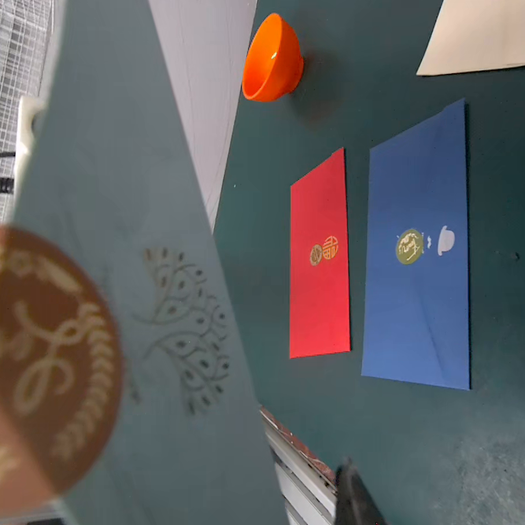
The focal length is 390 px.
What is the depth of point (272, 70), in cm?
52.0
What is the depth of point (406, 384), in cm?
32.6
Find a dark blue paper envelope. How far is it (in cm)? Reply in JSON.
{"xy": [418, 274], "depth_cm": 33.4}
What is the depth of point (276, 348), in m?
0.497
